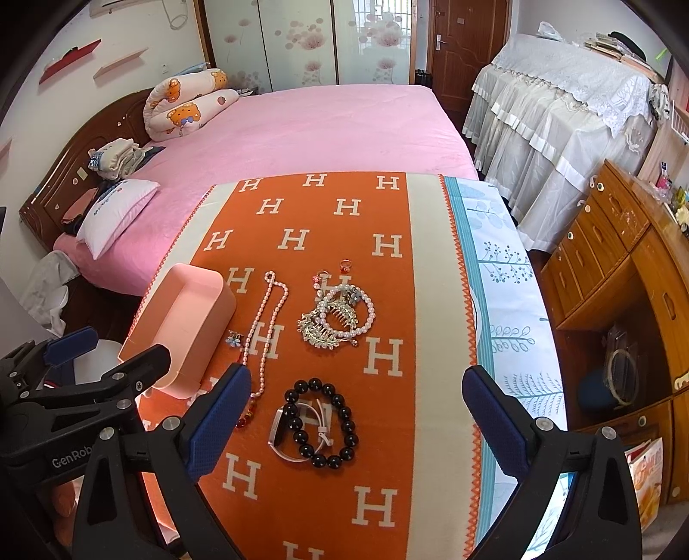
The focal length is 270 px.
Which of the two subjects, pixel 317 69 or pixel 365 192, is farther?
pixel 317 69

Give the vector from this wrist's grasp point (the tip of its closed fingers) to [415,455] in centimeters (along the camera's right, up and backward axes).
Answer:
(6.2, -13.2, -10.7)

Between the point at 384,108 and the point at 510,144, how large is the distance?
2.514 feet

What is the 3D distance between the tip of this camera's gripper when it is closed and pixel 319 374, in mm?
177

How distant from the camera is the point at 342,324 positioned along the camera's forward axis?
325mm

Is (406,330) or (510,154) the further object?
(510,154)

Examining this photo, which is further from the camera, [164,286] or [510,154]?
[510,154]

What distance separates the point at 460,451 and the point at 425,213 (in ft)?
1.21

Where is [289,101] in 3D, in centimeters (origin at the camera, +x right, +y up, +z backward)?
(-42.7, 123.7, -133.3)

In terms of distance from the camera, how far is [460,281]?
0.36 metres

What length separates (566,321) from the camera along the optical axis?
3.052 ft

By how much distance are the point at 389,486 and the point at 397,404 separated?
0.305 ft

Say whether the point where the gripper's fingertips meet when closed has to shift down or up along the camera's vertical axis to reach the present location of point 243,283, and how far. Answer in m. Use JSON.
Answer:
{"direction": "up", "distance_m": 0.053}

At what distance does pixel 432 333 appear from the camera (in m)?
0.31

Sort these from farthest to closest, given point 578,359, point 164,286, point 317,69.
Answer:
point 317,69 → point 578,359 → point 164,286

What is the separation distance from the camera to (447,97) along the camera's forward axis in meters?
2.44

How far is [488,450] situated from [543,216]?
126.7 centimetres

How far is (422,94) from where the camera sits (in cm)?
133.4

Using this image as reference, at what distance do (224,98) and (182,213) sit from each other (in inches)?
54.85

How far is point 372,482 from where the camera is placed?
0.732ft

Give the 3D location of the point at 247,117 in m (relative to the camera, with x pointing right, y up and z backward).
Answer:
(-0.637, 1.042, -1.216)

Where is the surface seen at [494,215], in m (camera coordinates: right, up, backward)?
(0.263, 0.150, -0.439)

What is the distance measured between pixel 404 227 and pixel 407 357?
8.54 inches

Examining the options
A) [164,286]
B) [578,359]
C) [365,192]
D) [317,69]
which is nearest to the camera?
[164,286]

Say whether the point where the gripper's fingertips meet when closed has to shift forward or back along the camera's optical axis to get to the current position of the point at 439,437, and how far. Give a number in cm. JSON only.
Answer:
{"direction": "forward", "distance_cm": 11.6}

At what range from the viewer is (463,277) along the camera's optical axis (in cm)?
36.0

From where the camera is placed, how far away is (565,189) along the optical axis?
0.87 m
